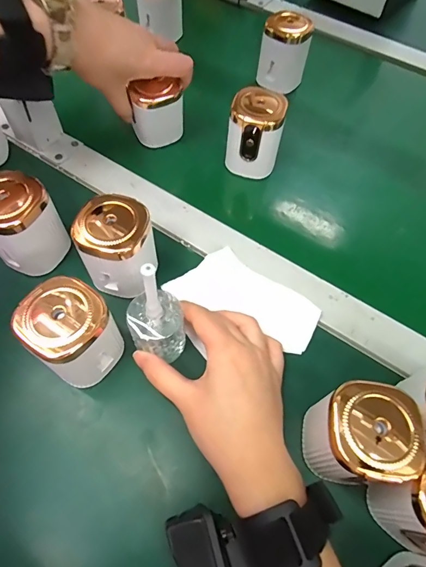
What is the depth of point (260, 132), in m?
0.360
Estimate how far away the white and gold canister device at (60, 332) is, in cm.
26.9
